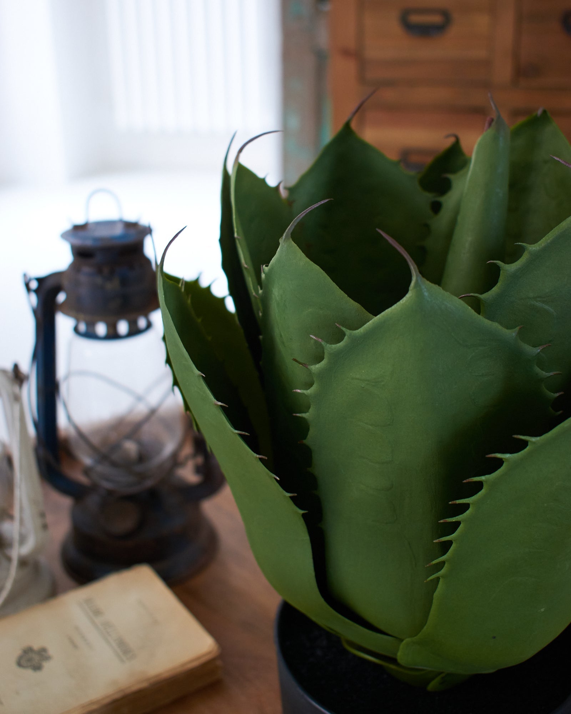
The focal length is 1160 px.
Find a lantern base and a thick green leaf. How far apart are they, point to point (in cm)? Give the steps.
Lantern base: pixel (138, 534), depth ~ 83.4 cm
Thick green leaf: pixel (257, 489), depth ~ 53.3 cm
Gap across the image ~ 11.4 cm
Depth gap = 83.4 - 53.3 = 30.1 cm
Distance = sqrt(gap across the image**2 + depth gap**2) = sqrt(11.4**2 + 30.1**2) = 32.2 cm
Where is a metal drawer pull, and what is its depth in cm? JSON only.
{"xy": [425, 21], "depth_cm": 164.2}
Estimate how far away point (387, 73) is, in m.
1.707
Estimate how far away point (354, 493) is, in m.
0.523
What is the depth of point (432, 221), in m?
0.614
